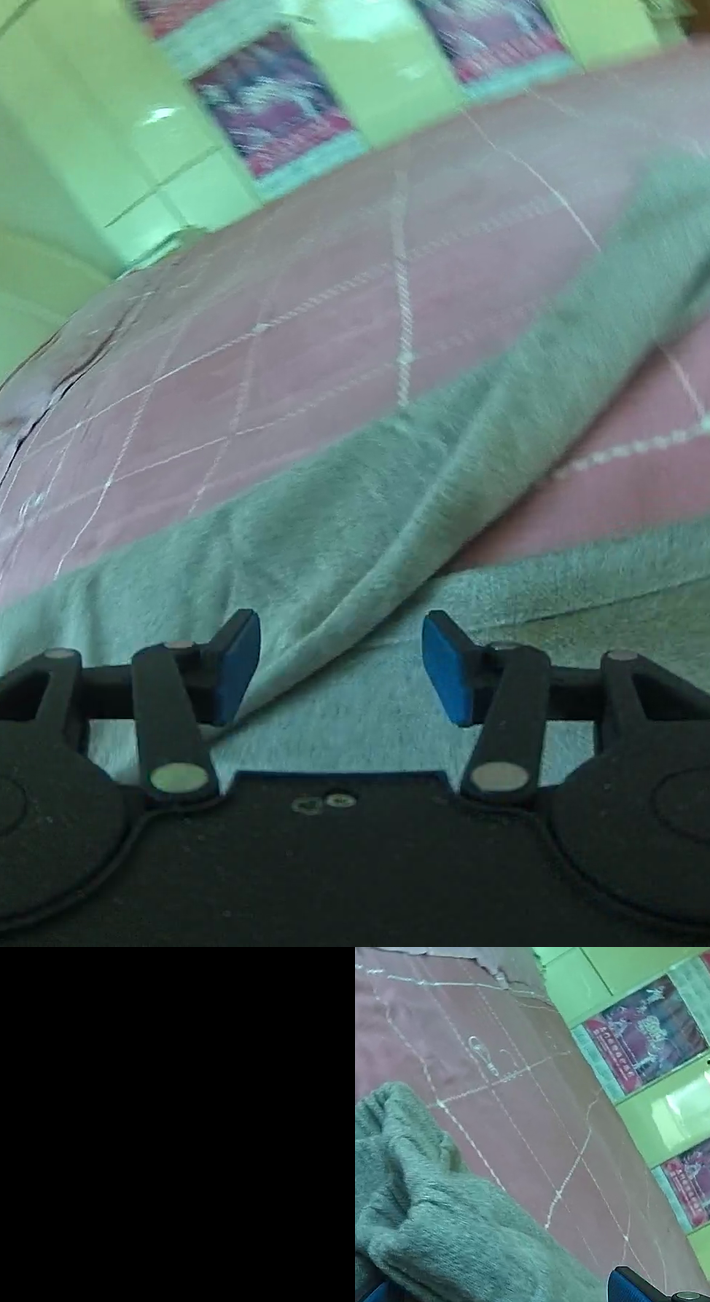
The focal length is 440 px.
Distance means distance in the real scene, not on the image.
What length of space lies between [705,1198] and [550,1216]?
1829 mm

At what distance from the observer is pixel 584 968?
187.8 cm

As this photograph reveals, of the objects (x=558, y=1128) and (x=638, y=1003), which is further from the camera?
(x=638, y=1003)

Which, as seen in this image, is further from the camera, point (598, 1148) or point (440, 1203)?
point (598, 1148)

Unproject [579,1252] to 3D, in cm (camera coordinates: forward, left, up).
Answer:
(45.6, -5.1, -13.6)

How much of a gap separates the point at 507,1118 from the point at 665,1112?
5.362 feet

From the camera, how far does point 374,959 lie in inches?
15.20

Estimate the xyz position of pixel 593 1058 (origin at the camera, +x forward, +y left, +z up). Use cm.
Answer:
(197.5, -27.6, 29.9)

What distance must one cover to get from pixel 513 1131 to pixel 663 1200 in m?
1.081

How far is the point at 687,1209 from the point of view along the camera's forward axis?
6.788ft

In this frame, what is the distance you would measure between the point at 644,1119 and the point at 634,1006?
52.2 cm

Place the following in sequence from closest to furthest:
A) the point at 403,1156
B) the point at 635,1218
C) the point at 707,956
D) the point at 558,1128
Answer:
the point at 403,1156 → the point at 558,1128 → the point at 635,1218 → the point at 707,956

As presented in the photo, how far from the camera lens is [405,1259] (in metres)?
0.119

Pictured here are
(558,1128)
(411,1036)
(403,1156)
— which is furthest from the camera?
(558,1128)

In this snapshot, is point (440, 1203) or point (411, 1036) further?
point (411, 1036)

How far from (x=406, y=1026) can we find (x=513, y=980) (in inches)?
25.16

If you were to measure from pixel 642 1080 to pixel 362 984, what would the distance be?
5.739ft

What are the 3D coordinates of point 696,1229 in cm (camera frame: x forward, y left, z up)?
(208.5, -83.9, -51.7)

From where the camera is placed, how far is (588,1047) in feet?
6.444

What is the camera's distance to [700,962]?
178.3cm

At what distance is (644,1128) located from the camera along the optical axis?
2010 mm

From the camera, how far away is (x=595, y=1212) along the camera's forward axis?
575 millimetres

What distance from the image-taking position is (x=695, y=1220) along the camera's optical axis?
81.72 inches
